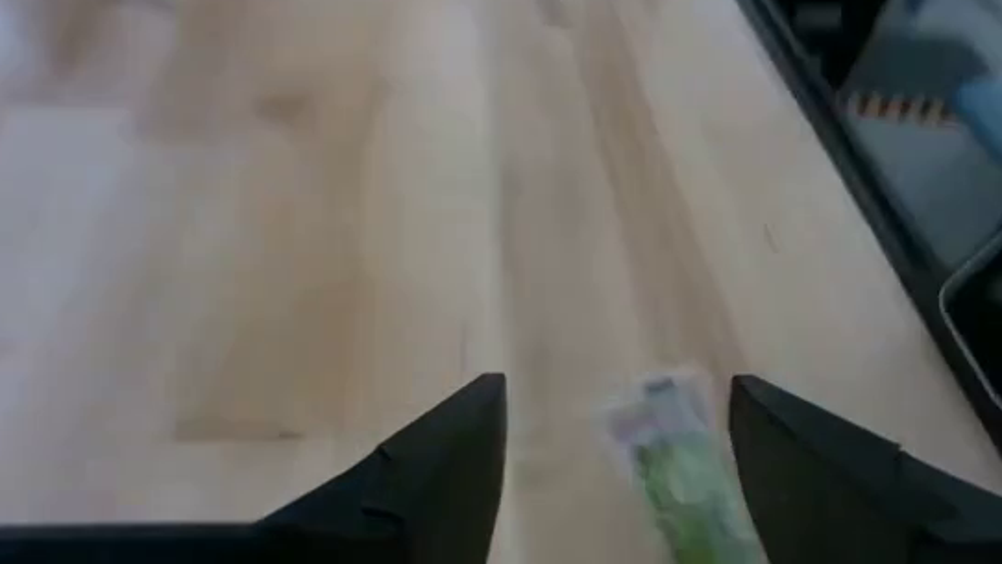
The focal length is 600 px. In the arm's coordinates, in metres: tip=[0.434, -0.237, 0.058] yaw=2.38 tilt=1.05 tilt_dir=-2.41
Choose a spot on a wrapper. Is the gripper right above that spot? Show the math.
Wrapper: at (681, 485)
Going straight down, the gripper lands at: (578, 512)
Error right in the image ≈ 0.026 m
Error up in the image ≈ 0.007 m
Image right, in the arm's axes = (cos(yaw), sin(yaw)) = (cos(2.38), sin(2.38)) = (-0.724, 0.690)
Image up, in the arm's axes = (-sin(yaw), cos(yaw)) = (-0.690, -0.724)
Move = error right × image right + error up × image up = 0.026 × (-0.724, 0.690) + 0.007 × (-0.690, -0.724) = (-0.024, 0.013) m
Target = tip + move = (0.434, -0.237) + (-0.024, 0.013) = (0.410, -0.224) m
Length of the move = √((-0.024)² + 0.013²) = 0.027 m
Lined up (within 0.02 m)? 0.027 ≥ 0.02, so no
